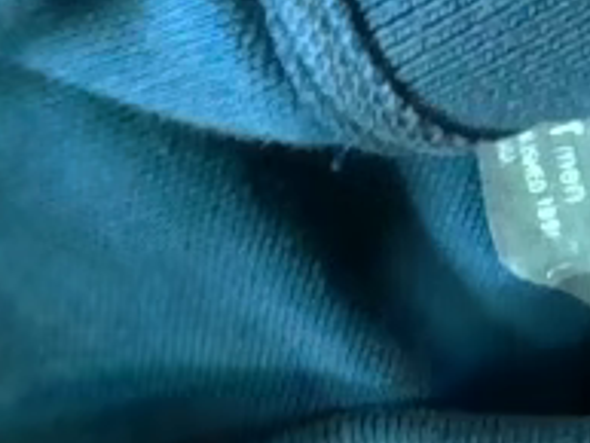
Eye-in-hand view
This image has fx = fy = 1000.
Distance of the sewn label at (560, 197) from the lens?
11.3 cm.
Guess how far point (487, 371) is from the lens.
12.3 cm.
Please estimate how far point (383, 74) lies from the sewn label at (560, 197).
3.6 cm.
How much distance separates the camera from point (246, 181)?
12.0 cm.
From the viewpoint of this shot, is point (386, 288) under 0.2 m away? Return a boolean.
True
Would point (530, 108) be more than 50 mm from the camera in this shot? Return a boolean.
True
